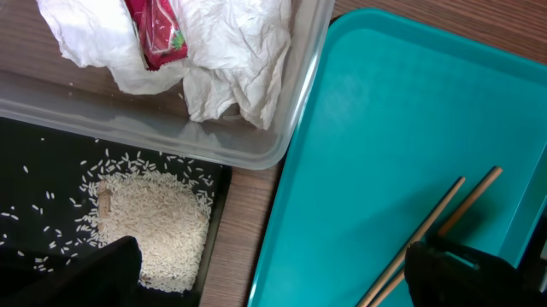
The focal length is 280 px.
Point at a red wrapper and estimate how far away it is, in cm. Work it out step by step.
Position in the image: (164, 47)
Edge pixels: (137, 36), (177, 23)
Apparent size = sqrt((177 - 137)**2 + (36 - 23)**2) = 42 px
True size ~ 3.3 cm
Depth = focal length * true size / apparent size = 280 * 3.3 / 42 = 22.0 cm
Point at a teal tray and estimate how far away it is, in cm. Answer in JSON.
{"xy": [424, 114], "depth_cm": 28.9}
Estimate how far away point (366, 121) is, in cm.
28.3
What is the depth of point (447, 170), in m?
0.305
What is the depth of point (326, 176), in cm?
29.0
